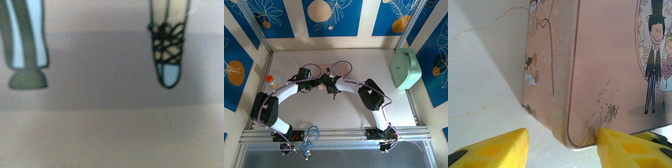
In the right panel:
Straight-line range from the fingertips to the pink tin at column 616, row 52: 7 centimeters.
